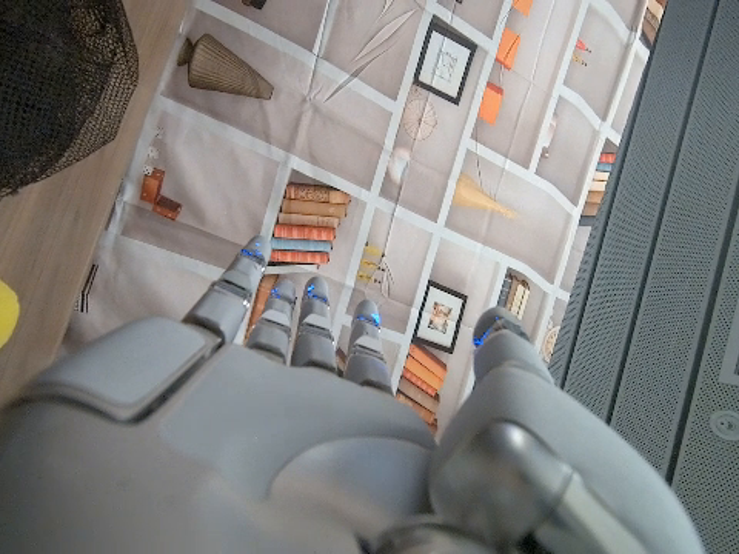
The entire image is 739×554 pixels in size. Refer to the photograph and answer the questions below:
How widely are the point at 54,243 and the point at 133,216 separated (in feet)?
0.436

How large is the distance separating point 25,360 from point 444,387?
2.094 ft

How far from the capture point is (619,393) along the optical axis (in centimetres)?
130.1

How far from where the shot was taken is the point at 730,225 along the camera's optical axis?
4.026 feet

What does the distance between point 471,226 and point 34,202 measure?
0.633m

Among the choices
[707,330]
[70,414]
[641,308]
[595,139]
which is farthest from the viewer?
[641,308]

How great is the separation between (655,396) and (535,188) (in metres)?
0.941

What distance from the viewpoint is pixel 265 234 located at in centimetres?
53.4

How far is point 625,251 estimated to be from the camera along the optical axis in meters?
1.457

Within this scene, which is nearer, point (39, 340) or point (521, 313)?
point (39, 340)

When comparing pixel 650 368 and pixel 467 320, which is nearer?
pixel 467 320

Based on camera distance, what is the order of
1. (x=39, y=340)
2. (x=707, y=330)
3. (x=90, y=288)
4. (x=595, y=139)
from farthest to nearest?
(x=707, y=330)
(x=595, y=139)
(x=90, y=288)
(x=39, y=340)

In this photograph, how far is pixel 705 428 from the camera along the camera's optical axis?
1.092 metres

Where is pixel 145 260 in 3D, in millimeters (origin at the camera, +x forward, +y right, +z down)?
(471, -327, -22)

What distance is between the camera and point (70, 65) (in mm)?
231

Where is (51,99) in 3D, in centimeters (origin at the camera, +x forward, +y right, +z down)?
(22.2, -22.1, -11.4)

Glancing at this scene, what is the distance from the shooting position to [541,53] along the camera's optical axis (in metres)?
0.706

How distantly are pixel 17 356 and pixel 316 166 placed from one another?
1.448 ft

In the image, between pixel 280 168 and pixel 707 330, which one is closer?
pixel 280 168

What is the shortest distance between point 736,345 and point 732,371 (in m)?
0.074

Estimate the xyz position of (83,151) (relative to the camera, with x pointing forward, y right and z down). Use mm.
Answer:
(263, -235, -95)

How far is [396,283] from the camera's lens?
628mm

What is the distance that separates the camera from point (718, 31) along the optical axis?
1466mm
